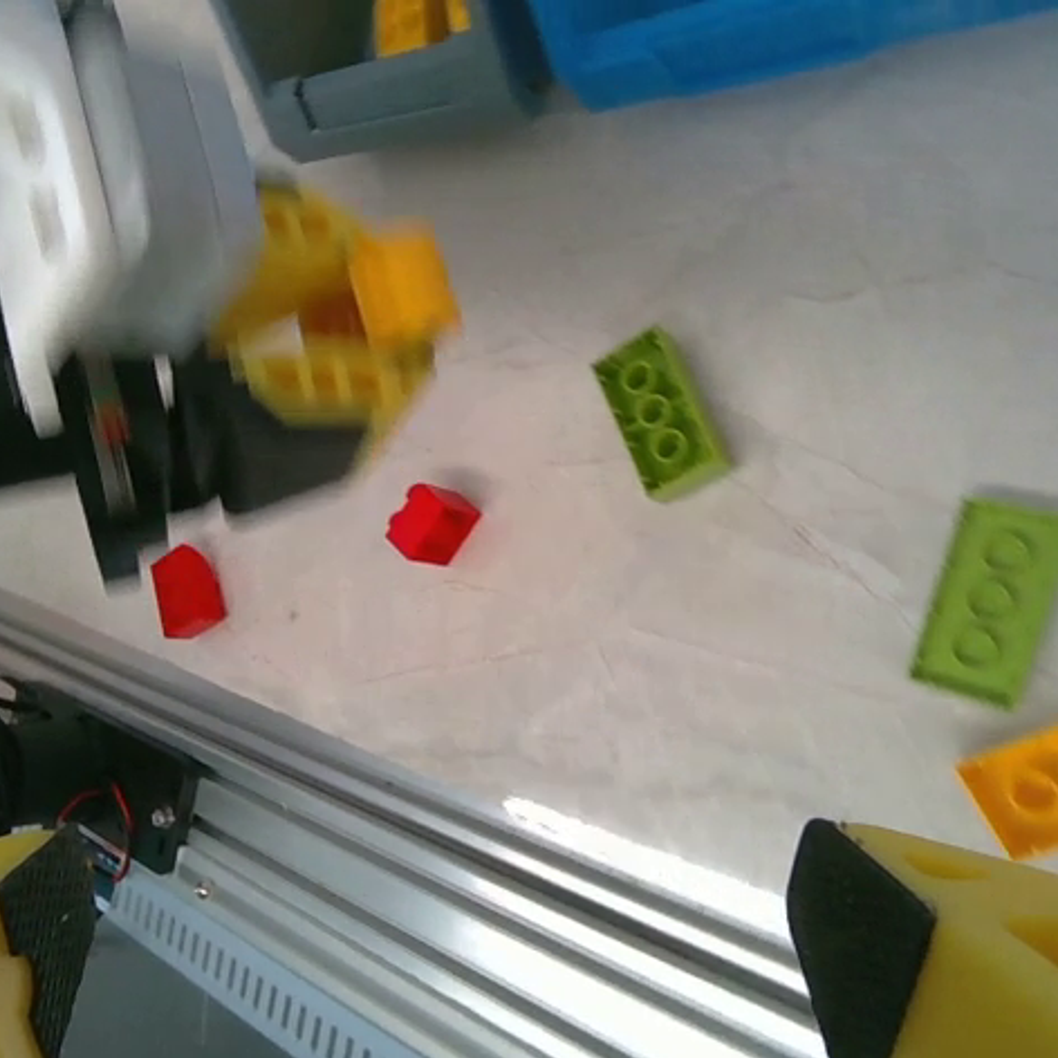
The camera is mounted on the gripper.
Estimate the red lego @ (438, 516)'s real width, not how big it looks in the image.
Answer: ~3.3 centimetres
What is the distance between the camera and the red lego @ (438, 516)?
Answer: ~39.4 centimetres
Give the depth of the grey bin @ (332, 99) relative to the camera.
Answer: ~43.0 centimetres
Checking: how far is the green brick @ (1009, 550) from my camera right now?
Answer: ~28.2 centimetres
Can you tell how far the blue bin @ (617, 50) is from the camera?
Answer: ~33.9 centimetres
